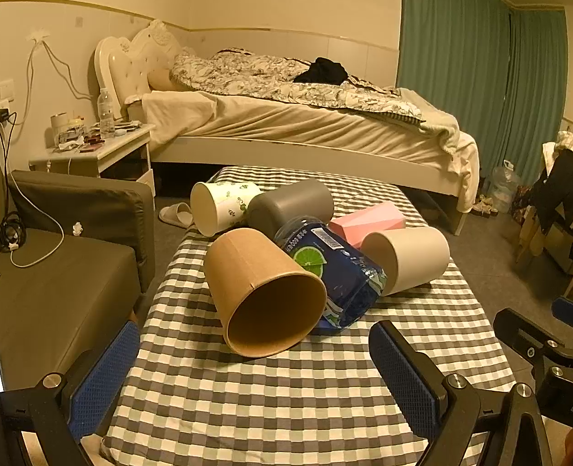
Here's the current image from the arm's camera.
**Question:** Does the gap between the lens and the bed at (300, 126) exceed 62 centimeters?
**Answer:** yes

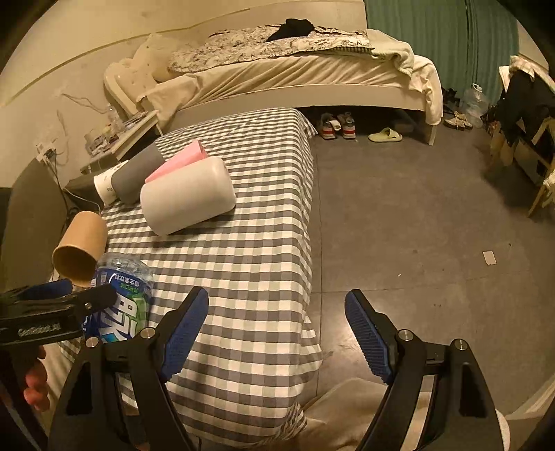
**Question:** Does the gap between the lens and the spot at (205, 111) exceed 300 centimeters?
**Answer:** no

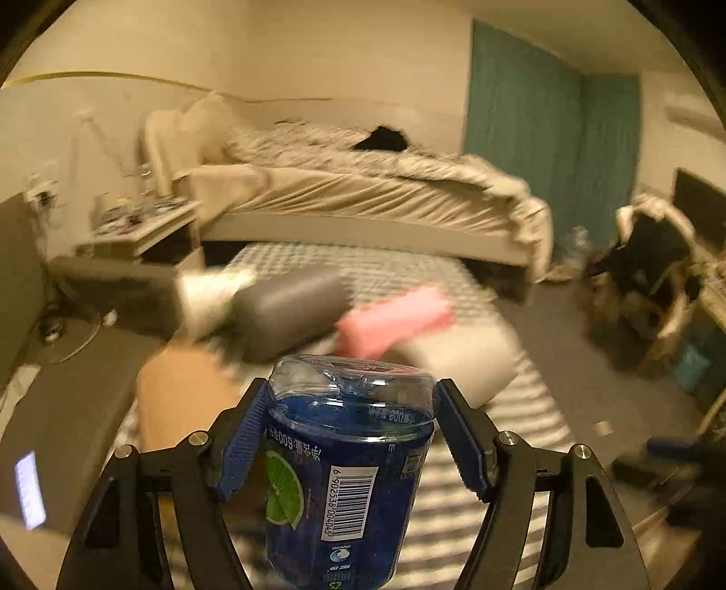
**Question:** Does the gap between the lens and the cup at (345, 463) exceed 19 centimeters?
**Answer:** no

